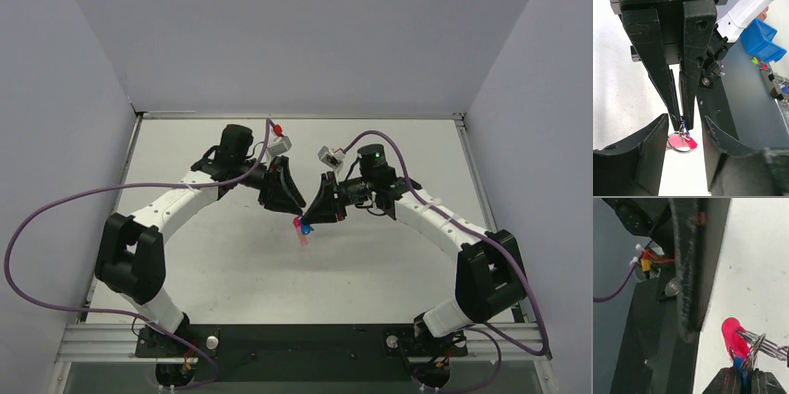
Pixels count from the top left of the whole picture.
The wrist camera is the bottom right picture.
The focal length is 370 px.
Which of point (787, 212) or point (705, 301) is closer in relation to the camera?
point (705, 301)

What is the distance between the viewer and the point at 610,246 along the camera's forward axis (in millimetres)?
711

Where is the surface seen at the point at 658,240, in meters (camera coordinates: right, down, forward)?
(-0.042, -0.075, 0.507)

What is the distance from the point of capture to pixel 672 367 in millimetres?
457

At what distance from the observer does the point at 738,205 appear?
1.775 feet

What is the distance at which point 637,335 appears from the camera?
20.83 inches

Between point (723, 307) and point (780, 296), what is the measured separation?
80mm

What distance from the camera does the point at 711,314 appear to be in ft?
1.52

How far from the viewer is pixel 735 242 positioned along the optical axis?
1.652 ft

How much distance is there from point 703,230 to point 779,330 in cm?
29.3

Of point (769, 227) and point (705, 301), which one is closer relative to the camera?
point (705, 301)

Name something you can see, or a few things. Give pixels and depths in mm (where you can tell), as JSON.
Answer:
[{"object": "blue key", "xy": [744, 386]}, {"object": "pink key", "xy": [735, 336], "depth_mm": 160}, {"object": "thin silvery keyring", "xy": [758, 347]}]

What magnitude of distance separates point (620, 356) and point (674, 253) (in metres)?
0.16

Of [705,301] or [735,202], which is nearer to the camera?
[705,301]

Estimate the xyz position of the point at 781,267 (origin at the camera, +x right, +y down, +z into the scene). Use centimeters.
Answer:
(10.5, -3.3, 42.6)

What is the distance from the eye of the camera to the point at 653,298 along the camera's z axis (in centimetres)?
54.6

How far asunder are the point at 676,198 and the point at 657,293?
43.6 cm

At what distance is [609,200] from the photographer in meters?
0.47
